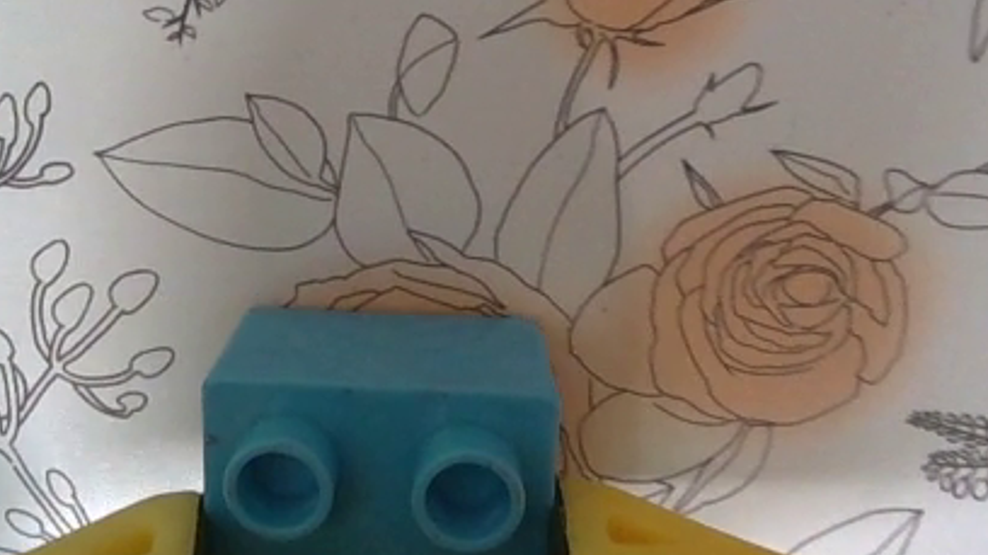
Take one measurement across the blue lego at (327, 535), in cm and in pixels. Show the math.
Actual size ≈ 3.1 cm
Endpoints: (204, 535), (546, 535)
Size in the image = 546 − 204 = 342 px
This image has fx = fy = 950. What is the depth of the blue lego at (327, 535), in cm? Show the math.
Depth = focal length × actual size / size in the image = 950 × 3.1 / 342 = 8.6 cm
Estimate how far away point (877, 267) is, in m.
0.097
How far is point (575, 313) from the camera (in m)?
0.100
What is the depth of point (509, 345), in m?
0.093
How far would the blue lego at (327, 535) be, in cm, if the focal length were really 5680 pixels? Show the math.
Depth = focal length × actual size / size in the image = 5680 × 3.1 / 342 = 51.5 cm
